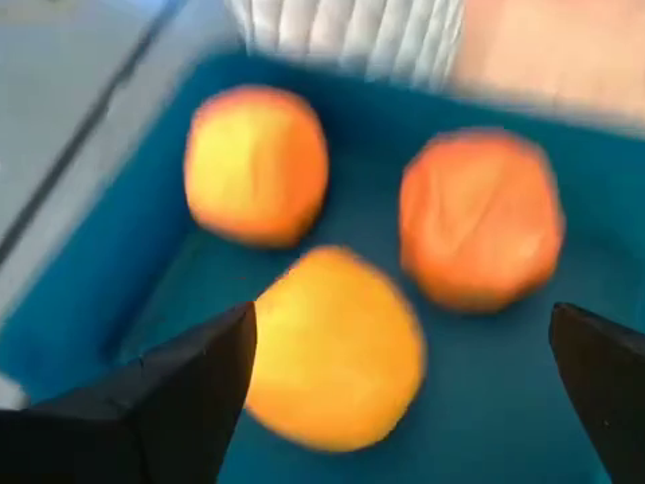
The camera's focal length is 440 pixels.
(1) The spot at <278, 55> closer than 60 centimeters to the lens?
Solution: yes
(2) Work out how far the spot at <539, 332> is from the spot at <626, 198>. In centimeters, please.
Solution: 7.5 centimeters
(3) Tell me how far into the scene the spot at <144, 304> sits, measured from the camera. In centimeters, please.
Solution: 25.0 centimeters
(4) Which is the more distant of the spot at <613, 137> and the spot at <74, 278>?
Solution: the spot at <74, 278>
